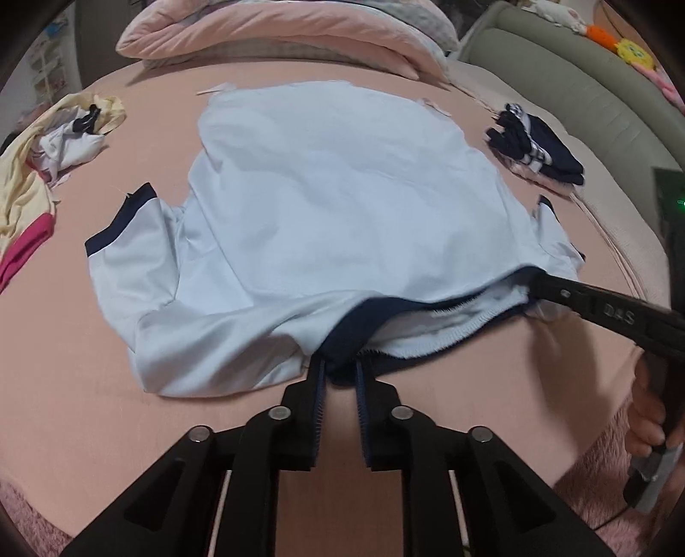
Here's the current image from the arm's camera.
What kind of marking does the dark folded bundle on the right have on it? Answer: It has white markings that look like stripes or bands against the dark navy fabric.
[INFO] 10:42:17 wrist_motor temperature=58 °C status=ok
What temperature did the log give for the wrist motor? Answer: 58 °C
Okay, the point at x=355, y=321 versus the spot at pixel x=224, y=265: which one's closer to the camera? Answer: the point at x=355, y=321
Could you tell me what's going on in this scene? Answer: Black gripper jaws at the bottom and another gripper tool held by a hand on the right are holding open the dark-edged end of a white garment. The garment is spread over a peach-colored surface that looks like a bed, with rumpled bedding at the back and other clothes at the sides.
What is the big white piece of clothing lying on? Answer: It is lying on a smooth peach-colored sheet.
